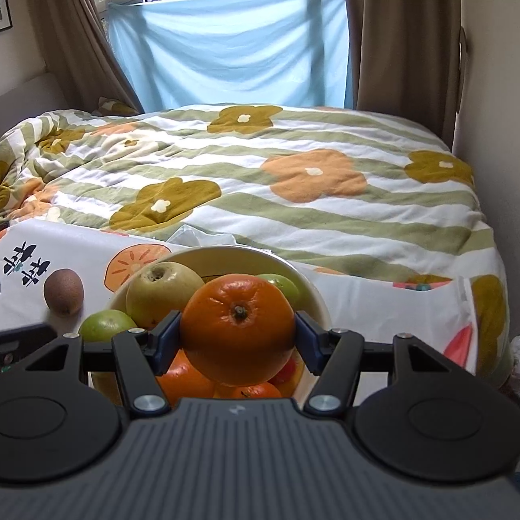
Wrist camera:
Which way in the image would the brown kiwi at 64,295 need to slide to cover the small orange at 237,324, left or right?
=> right
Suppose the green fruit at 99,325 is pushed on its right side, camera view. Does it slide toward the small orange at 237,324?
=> no
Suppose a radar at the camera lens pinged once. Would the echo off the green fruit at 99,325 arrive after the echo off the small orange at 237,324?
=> yes
